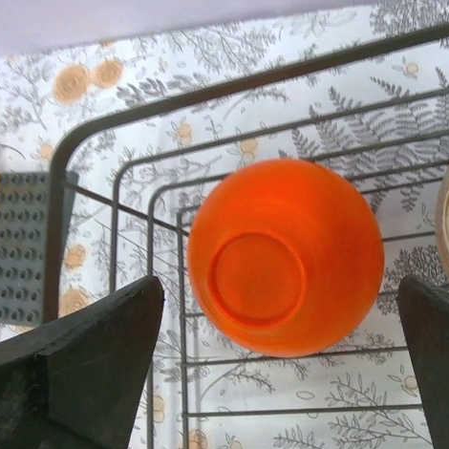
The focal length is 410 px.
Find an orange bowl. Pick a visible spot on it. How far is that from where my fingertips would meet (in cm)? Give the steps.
Where the fingertips would meet: at (279, 284), depth ≈ 14.9 cm
Orange bowl: at (288, 252), depth ≈ 18.5 cm
Forward = object depth - fingertip depth = 18.5 - 14.9 = 3.6 cm
Right of the fingertips ≈ 0.3 cm
Down from the fingertips ≈ -1.0 cm
Distance = sqrt(forward^2 + right^2 + down^2) = sqrt(3.6^2 + 0.3^2 + (-1.0)^2) = 3.7 cm
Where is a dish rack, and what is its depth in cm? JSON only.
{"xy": [363, 53], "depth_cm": 17.7}
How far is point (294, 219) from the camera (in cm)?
18.7
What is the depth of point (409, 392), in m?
0.24
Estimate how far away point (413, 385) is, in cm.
23.8
